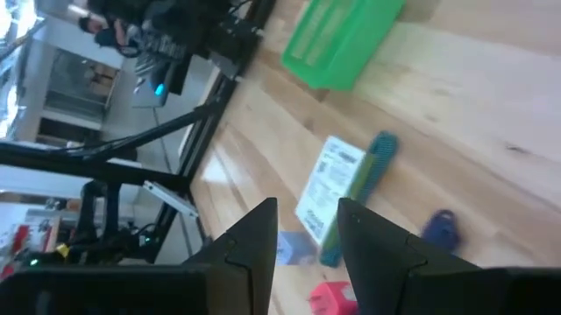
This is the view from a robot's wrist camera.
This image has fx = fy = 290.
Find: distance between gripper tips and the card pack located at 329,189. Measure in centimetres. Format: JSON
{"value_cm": 22.7}
